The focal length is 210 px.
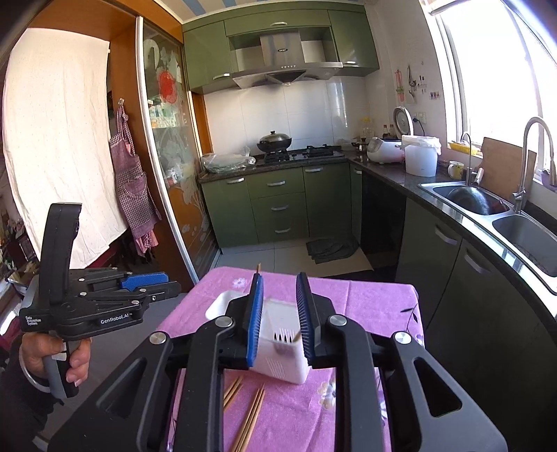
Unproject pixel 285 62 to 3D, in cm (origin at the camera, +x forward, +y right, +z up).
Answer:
(146.9, 8.3, 147.5)

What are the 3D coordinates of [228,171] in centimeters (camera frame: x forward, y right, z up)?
(177.7, -41.5, 50.4)

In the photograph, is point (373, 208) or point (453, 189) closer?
point (453, 189)

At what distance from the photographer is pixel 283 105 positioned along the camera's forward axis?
76.36 inches

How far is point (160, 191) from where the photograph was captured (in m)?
1.18

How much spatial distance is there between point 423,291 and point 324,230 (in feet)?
4.08

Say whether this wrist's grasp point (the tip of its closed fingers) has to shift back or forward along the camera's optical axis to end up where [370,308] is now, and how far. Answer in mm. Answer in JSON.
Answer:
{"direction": "forward", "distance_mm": 293}

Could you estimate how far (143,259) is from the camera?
211.5 cm

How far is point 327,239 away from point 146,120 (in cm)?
179.9

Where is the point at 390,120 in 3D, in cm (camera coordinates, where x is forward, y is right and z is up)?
(154.4, 102.3, 98.3)

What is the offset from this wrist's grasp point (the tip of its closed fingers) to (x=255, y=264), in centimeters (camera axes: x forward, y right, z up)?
(176.6, -19.4, -27.4)

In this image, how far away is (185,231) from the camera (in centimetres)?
145.9

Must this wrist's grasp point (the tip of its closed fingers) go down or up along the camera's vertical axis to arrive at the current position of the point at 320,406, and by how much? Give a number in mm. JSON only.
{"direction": "down", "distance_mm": 248}

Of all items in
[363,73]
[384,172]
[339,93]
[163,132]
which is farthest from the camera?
[339,93]

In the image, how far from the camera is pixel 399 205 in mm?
941

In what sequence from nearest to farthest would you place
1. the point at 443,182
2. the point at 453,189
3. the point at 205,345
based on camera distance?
the point at 205,345, the point at 453,189, the point at 443,182

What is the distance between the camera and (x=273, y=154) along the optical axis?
188.0cm

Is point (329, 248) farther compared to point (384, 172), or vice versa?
point (329, 248)

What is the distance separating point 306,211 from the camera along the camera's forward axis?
6.145 ft

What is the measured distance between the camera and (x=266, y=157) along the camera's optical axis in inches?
73.88

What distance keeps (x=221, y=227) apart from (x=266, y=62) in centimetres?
159.7

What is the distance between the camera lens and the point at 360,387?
0.05 metres

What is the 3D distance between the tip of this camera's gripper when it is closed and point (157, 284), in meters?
0.14

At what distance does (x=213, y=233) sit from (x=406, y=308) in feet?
6.10

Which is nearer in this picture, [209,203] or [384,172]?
[384,172]

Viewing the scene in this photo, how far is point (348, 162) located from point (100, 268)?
1.79 metres

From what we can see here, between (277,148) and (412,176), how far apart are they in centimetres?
118.2
